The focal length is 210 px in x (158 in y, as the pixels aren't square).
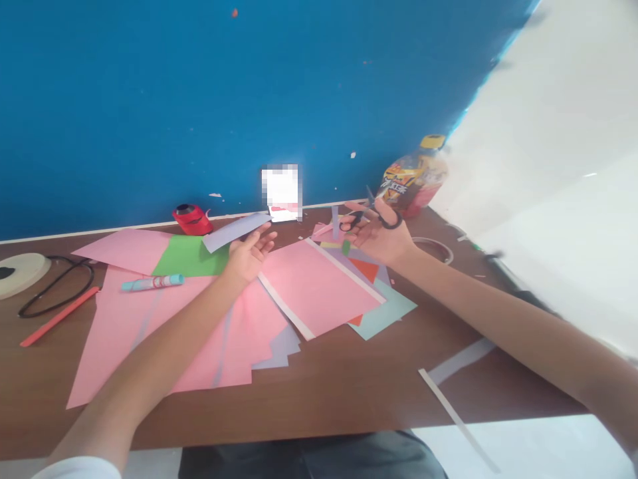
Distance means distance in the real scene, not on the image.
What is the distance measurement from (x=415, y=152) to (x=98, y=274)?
28.92 inches

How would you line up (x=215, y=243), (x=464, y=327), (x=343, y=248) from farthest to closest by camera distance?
(x=343, y=248)
(x=215, y=243)
(x=464, y=327)

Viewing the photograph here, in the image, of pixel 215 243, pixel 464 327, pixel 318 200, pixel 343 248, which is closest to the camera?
pixel 464 327

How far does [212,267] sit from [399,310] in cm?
34.2

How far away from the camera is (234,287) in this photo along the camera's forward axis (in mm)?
317

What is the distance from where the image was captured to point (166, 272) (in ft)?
1.18

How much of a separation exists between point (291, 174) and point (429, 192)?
268 mm

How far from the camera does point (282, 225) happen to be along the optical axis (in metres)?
0.50

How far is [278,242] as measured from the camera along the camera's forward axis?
1.473 ft

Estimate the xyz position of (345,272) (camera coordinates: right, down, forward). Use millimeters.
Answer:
(45, 79, 404)

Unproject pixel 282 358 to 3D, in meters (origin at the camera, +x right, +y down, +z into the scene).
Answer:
(-0.051, 0.217, 0.284)

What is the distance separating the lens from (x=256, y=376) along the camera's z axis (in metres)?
0.26

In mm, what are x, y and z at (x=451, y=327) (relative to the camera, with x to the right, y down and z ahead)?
(180, 163, 344)

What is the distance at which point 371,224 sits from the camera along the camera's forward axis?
1.301 ft

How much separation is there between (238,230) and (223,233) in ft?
0.12

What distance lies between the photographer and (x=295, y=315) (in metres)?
0.33

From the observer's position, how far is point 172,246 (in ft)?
1.33

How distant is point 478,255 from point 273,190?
1.381 feet

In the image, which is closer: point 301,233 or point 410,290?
point 410,290

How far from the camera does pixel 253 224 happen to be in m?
0.44

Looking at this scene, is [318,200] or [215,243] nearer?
[215,243]

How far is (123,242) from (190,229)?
6.62 inches

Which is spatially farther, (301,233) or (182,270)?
(301,233)
